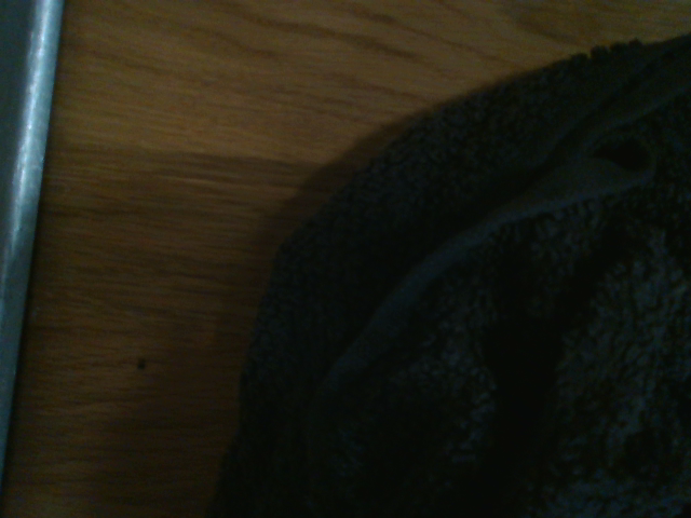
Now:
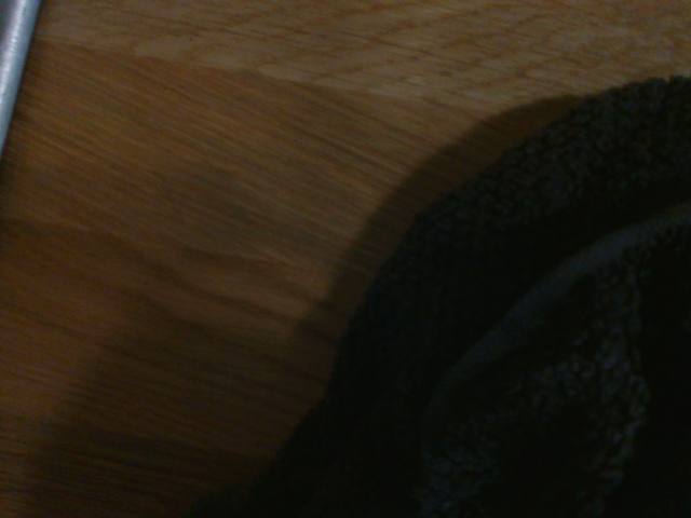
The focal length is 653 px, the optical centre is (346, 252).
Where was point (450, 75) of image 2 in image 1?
out of view
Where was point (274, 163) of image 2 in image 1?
out of view
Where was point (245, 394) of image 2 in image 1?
[319, 110]
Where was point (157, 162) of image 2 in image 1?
out of view
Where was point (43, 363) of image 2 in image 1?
[136, 98]
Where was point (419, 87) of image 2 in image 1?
out of view
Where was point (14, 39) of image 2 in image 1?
out of view
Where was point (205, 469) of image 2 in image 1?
[290, 179]
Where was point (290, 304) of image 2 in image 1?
[352, 22]
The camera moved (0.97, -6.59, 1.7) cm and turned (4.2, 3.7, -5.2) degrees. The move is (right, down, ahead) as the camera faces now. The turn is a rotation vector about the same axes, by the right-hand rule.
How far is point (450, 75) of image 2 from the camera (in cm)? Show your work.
Match in image 1: out of view, so can't triangulate
Depth ≈ 17.7 cm
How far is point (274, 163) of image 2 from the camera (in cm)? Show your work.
Match in image 1: out of view, so can't triangulate
Depth ≈ 17.7 cm
